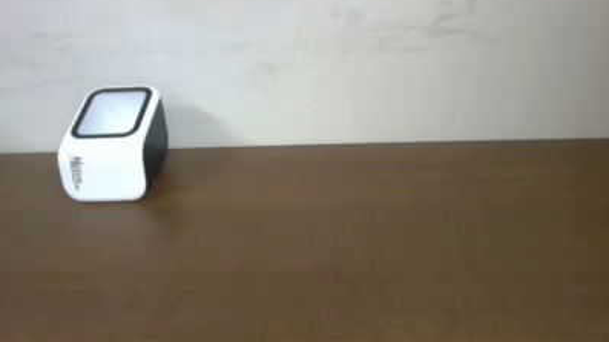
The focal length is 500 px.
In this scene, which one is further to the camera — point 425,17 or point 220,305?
point 425,17

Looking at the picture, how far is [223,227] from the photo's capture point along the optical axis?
469 mm

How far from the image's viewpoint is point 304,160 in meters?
0.599

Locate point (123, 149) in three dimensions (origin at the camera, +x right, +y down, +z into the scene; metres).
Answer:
(-0.181, -0.021, 0.503)

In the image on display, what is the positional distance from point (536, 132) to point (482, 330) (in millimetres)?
368

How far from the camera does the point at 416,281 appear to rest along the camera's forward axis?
382mm

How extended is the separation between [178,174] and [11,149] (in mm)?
265

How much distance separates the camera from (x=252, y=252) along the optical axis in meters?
0.429

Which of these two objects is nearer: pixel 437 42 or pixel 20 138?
pixel 437 42

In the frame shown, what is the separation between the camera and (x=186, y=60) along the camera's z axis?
0.603 m

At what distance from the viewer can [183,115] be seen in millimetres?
635

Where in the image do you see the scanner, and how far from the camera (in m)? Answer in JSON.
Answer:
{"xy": [111, 146], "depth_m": 0.506}

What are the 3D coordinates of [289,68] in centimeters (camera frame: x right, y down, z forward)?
(-1.8, -12.1, 59.9)

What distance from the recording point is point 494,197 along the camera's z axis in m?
0.494

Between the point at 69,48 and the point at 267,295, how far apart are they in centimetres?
41.7

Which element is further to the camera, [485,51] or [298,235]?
[485,51]

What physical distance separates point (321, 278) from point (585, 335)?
0.190 meters

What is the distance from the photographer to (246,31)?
584 millimetres
